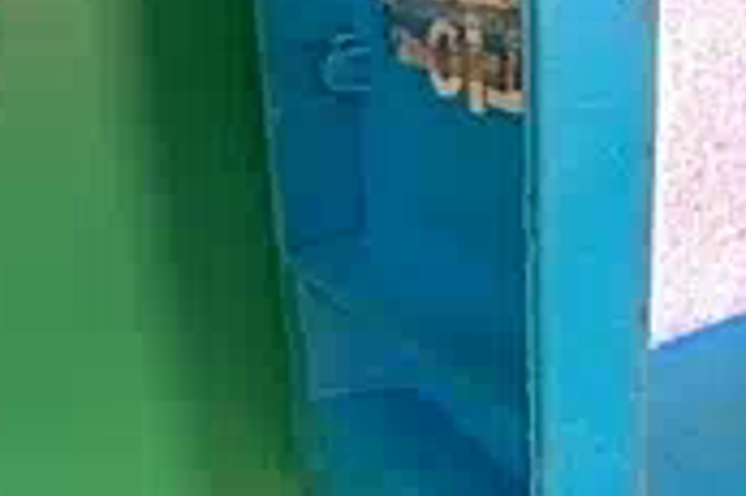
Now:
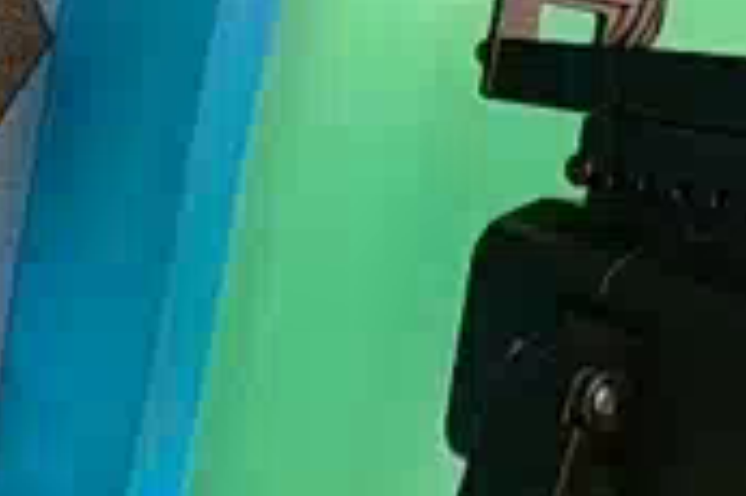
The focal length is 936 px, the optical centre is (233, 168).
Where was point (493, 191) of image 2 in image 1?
out of view
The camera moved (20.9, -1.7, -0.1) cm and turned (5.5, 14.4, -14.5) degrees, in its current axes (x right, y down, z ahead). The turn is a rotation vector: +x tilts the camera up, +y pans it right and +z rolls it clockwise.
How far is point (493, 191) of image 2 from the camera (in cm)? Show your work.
In image 1: out of view, so can't triangulate
Depth ≈ 46.4 cm
